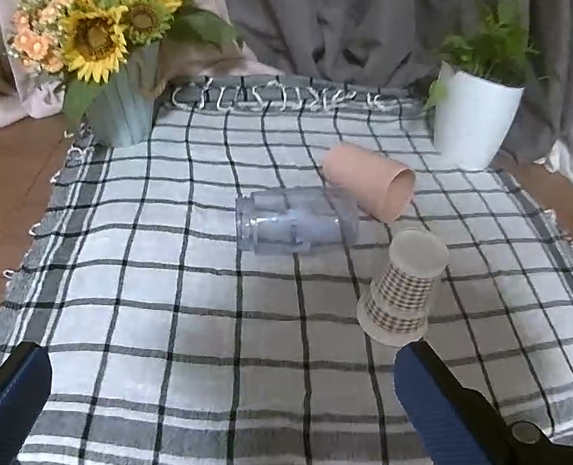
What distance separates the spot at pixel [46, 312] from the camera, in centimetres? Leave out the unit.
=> 35.3
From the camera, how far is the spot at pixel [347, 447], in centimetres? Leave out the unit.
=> 29.3
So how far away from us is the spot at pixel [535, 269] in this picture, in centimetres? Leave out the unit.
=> 46.0
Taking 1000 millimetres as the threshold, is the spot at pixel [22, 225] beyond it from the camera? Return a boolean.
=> false
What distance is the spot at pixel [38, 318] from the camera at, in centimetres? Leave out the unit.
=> 34.6
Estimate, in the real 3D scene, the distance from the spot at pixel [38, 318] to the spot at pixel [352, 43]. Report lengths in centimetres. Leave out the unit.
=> 62.5
